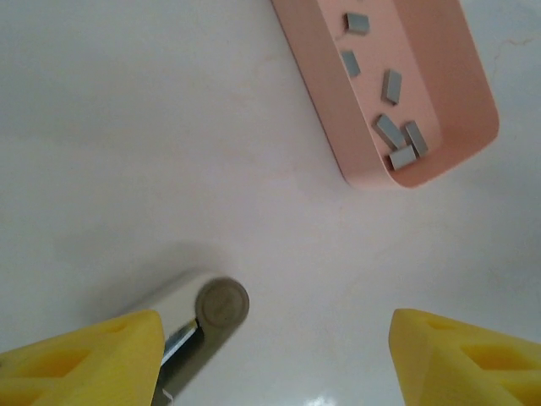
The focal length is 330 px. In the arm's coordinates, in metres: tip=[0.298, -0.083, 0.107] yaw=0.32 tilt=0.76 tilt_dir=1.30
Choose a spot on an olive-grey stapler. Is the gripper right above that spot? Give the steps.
Olive-grey stapler: pixel (207, 317)
Where the gripper would land: (209, 300)
Offset right in the picture ≈ -0.001 m
Offset up in the picture ≈ -0.008 m
Picture right, in the arm's axes = (cos(yaw), sin(yaw)) = (cos(0.32), sin(0.32)) = (0.949, 0.315)
Picture up, in the arm's axes = (-sin(yaw), cos(yaw)) = (-0.315, 0.949)
Move = offset right × picture right + offset up × picture up = -0.001 × (0.949, 0.315) + (-0.008) × (-0.315, 0.949) = (0.002, -0.008) m
Goal = tip + move = (0.298, -0.083) + (0.002, -0.008) = (0.300, -0.091) m
Distance to move = √(0.002² + (-0.008)²) = 0.008 m
Lined up (within 0.02 m)? 0.008 < 0.02, so yes
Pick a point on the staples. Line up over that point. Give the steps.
Staples: pixel (389, 128)
Where the gripper would land: (209, 300)
Offset right in the picture ≈ 0.137 m
Offset up in the picture ≈ 0.109 m
Picture right, in the arm's axes = (cos(yaw), sin(yaw)) = (cos(0.32), sin(0.32)) = (0.949, 0.315)
Picture up, in the arm's axes = (-sin(yaw), cos(yaw)) = (-0.315, 0.949)
Move = offset right × picture right + offset up × picture up = 0.137 × (0.949, 0.315) + 0.109 × (-0.315, 0.949) = (0.096, 0.147) m
Goal = tip + move = (0.298, -0.083) + (0.096, 0.147) = (0.394, 0.064) m
Distance to move = √(0.096² + 0.147²) = 0.176 m
Lined up to begin with (within 0.02 m)? 0.176 ≥ 0.02, so no
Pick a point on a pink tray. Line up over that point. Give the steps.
Pink tray: pixel (331, 118)
Where the gripper would land: (209, 300)
Offset right in the picture ≈ 0.080 m
Offset up in the picture ≈ 0.103 m
Picture right, in the arm's axes = (cos(yaw), sin(yaw)) = (cos(0.32), sin(0.32)) = (0.949, 0.315)
Picture up, in the arm's axes = (-sin(yaw), cos(yaw)) = (-0.315, 0.949)
Move = offset right × picture right + offset up × picture up = 0.080 × (0.949, 0.315) + 0.103 × (-0.315, 0.949) = (0.043, 0.123) m
Goal = tip + move = (0.298, -0.083) + (0.043, 0.123) = (0.341, 0.040) m
Distance to move = √(0.043² + 0.123²) = 0.130 m
Lined up to begin with (within 0.02 m)? 0.130 ≥ 0.02, so no
